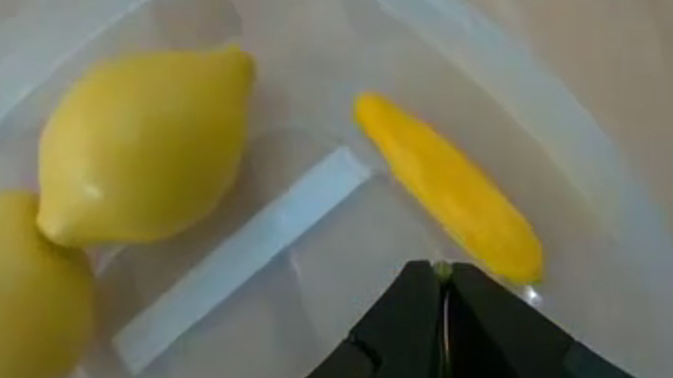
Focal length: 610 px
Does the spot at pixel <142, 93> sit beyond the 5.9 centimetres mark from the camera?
Yes.

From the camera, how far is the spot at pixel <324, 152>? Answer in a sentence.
The camera is separated from the spot at pixel <324, 152> by 18 centimetres.

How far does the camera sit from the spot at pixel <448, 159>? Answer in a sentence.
The spot at pixel <448, 159> lies at roughly 16 centimetres from the camera.

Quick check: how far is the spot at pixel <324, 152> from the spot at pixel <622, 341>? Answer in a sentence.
The Euclidean distance from the spot at pixel <324, 152> to the spot at pixel <622, 341> measures 10 centimetres.

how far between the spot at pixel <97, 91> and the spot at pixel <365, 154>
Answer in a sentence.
As the crow flies, the spot at pixel <97, 91> to the spot at pixel <365, 154> is 7 centimetres.

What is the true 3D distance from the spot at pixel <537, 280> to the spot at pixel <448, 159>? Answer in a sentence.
A straight line from the spot at pixel <537, 280> to the spot at pixel <448, 159> would be 4 centimetres long.

